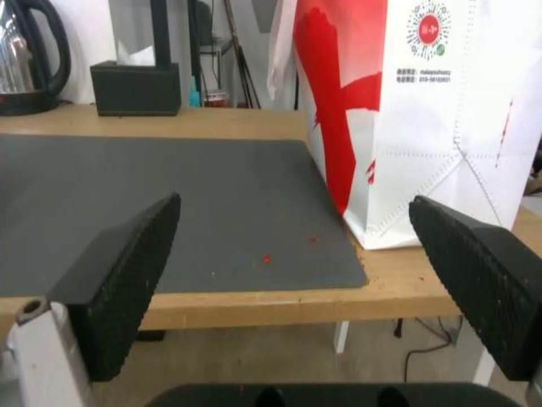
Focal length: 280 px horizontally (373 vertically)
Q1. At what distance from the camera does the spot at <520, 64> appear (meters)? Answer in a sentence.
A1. From where the picture was taken, the spot at <520, 64> is about 0.258 m away.

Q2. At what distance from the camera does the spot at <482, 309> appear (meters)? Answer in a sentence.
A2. From where the picture was taken, the spot at <482, 309> is about 0.083 m away.

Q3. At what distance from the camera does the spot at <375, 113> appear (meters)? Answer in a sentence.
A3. From where the picture was taken, the spot at <375, 113> is about 0.271 m away.

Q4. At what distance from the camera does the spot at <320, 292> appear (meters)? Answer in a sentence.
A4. From where the picture was taken, the spot at <320, 292> is about 0.265 m away.

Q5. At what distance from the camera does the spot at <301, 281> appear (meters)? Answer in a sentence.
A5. From where the picture was taken, the spot at <301, 281> is about 0.278 m away.

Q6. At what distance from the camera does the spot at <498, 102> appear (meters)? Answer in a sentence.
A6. From where the picture was taken, the spot at <498, 102> is about 0.267 m away.

